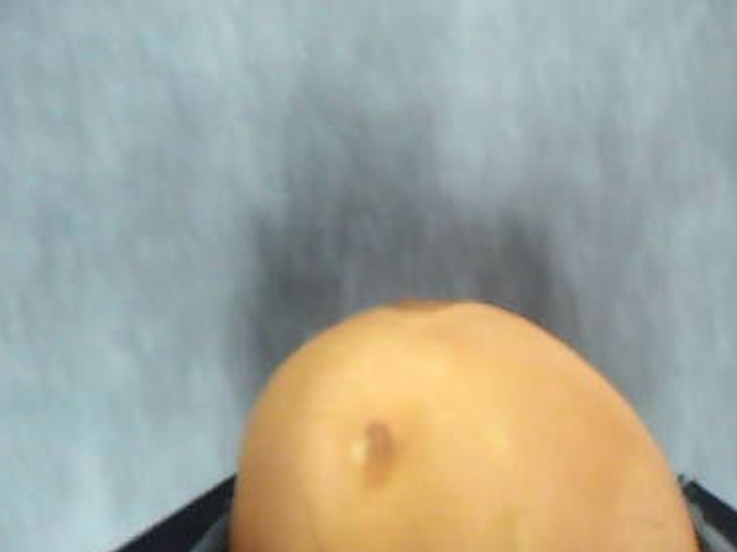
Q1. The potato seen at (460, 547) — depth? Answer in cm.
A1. 8cm

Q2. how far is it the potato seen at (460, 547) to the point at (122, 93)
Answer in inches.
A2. 4in

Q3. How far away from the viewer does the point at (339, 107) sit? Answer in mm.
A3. 150mm

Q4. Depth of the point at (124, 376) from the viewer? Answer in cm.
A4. 16cm

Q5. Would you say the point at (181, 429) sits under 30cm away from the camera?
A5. Yes

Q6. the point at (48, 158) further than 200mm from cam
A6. No

